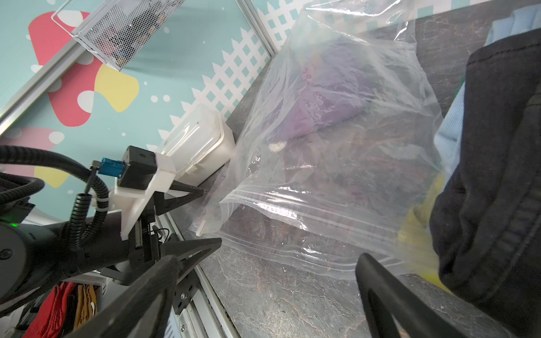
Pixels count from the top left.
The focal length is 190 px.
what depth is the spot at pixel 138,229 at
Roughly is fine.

The z-distance from the camera to the spot at pixel 138,229 is 22 centimeters.

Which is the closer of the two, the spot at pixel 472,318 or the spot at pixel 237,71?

Of the spot at pixel 472,318 and the spot at pixel 237,71, the shallower in depth is the spot at pixel 472,318.

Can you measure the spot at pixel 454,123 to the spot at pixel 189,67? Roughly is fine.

Measured point to point, the spot at pixel 454,123 and the spot at pixel 189,67 are 71 centimeters apart.

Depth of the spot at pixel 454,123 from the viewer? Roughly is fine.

The spot at pixel 454,123 has a depth from the camera of 21 centimeters.

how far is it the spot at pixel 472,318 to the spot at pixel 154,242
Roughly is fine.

Straight-line distance, the spot at pixel 472,318 to the spot at pixel 154,242: 35 centimeters.

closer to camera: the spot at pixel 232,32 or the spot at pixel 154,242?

Looking at the spot at pixel 232,32 and the spot at pixel 154,242, what sits nearer the lens is the spot at pixel 154,242.

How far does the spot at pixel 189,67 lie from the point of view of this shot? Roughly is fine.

The spot at pixel 189,67 has a depth from the camera of 66 centimeters.

